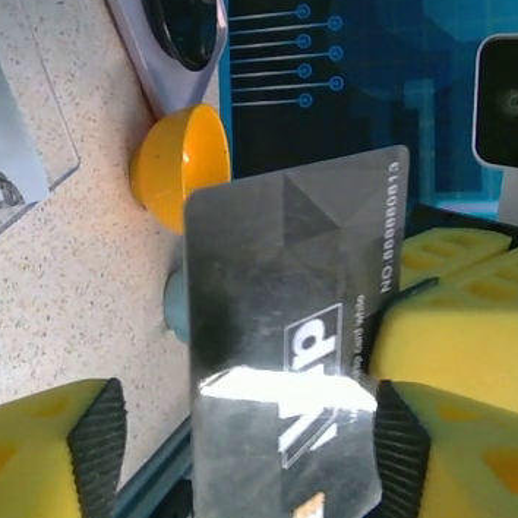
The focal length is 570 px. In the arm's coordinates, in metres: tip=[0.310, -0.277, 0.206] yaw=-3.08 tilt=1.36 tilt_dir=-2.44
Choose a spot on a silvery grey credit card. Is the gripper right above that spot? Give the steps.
Silvery grey credit card: at (286, 332)
Where the gripper would land: (217, 407)
Error right in the image ≈ 0.008 m
Error up in the image ≈ 0.012 m
Image right, in the arm's axes = (cos(yaw), sin(yaw)) = (cos(-3.08), sin(-3.08)) = (-0.998, -0.062)
Image up, in the arm's axes = (-sin(yaw), cos(yaw)) = (0.062, -0.998)
Move = error right * image right + error up * image up = 0.008 * (-0.998, -0.062) + 0.012 * (0.062, -0.998) = (-0.007, -0.012) m
New position = tip + move = (0.310, -0.277) + (-0.007, -0.012) = (0.303, -0.289) m
Length of the move = sqrt((-0.007)^2 + (-0.012)^2) = 0.014 m
Lined up (within 0.02 m)? 0.014 < 0.02, so yes
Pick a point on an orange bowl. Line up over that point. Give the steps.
Orange bowl: at (180, 164)
Where the gripper would land: (217, 407)
Error right in the image ≈ 0.285 m (measured in the arm's xy plane; from this camera angle, the point appears left of the landing spot)
Error up in the image ≈ 0.109 m
Image right, in the arm's axes = (cos(yaw), sin(yaw)) = (cos(-3.08), sin(-3.08)) = (-0.998, -0.062)
Image up, in the arm's axes = (-sin(yaw), cos(yaw)) = (0.062, -0.998)
Move = error right * image right + error up * image up = 0.285 * (-0.998, -0.062) + 0.109 * (0.062, -0.998) = (-0.278, -0.126) m
New position = tip + move = (0.310, -0.277) + (-0.278, -0.126) = (0.032, -0.403) m
Length of the move = sqrt((-0.278)^2 + (-0.126)^2) = 0.305 m
Lined up before the move (within 0.02 m)? 0.305 >= 0.02, so no
